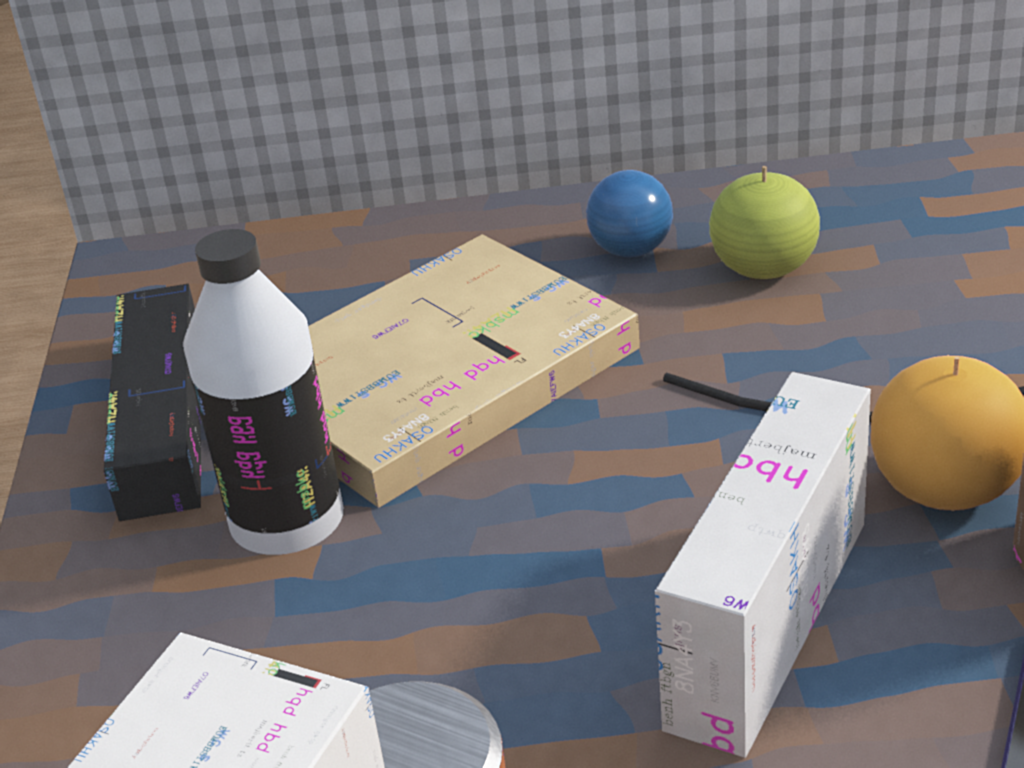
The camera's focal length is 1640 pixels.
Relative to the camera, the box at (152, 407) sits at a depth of 928 millimeters.
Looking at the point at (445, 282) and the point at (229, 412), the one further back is the point at (445, 282).
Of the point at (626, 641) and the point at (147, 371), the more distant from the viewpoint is the point at (147, 371).
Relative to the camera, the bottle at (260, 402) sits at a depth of 815 millimeters.
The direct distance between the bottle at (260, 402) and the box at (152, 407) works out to 138 millimeters.
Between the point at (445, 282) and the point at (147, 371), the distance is 194 millimeters.
